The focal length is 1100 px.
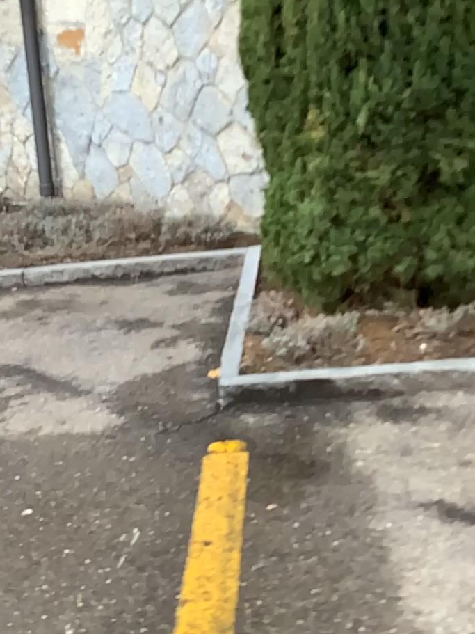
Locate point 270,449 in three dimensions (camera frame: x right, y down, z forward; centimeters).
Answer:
(11, 43, 368)

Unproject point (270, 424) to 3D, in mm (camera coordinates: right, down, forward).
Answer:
(117, 369, 3887)

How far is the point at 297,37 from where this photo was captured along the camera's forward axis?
4.01 meters

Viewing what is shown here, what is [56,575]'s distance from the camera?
300 centimetres

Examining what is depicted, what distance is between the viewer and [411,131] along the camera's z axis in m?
4.02

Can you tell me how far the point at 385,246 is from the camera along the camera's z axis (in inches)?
165

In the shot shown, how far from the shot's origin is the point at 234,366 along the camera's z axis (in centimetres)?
419

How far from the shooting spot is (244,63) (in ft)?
13.9

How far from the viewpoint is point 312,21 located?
12.9ft

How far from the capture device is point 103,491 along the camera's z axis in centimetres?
350

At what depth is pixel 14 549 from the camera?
3.17m
